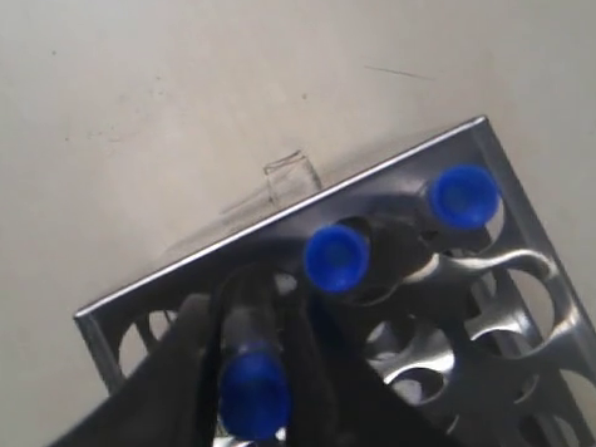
Quick check: how far is the point at column 5, row 114 from the point at column 284, row 136? Answer in inches. -> 4.2
How far is the point at column 477, row 264 from where the picture was taken? Answer in inches. -> 6.0
Need depth of the point at column 367, row 114 from the camera. Answer in inches. -> 9.3
between the point at column 447, row 271 and the point at column 284, row 136 which is further from camera -> point at column 284, row 136
Give me the range from the camera to the point at column 5, row 114. Answer in inches. -> 9.0
How far is the point at column 447, row 271 located from the point at column 477, row 264? Answer in inches. -> 0.3
Does the point at column 148, row 153 fall at a range of less than 20 in from the camera? (Y/N) -> Y.
